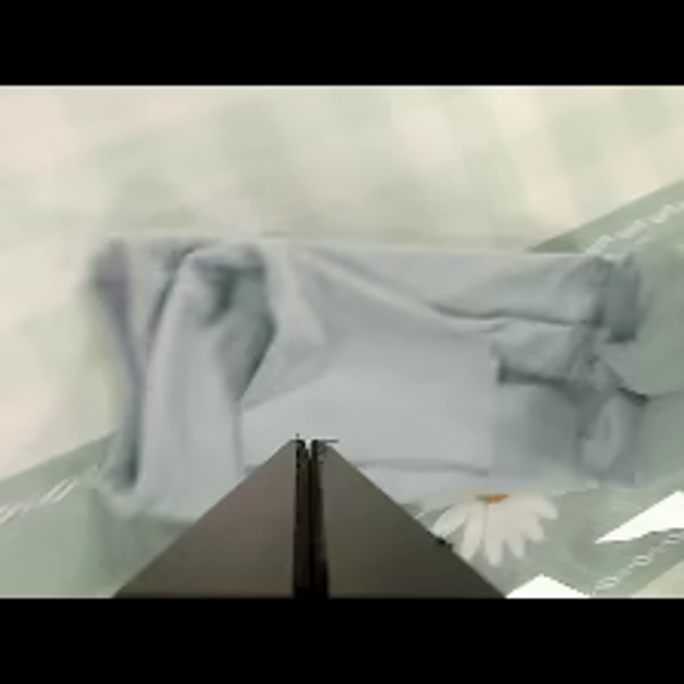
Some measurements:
lens-to-pixel (444, 242) distance ... 50.0 centimeters
pixel (529, 483) camera range ... 52.0 centimeters
which farther pixel (166, 462) vs pixel (471, 340) ... pixel (471, 340)
3D distance between pixel (529, 483) and pixel (166, 462) ... 25.6 centimeters
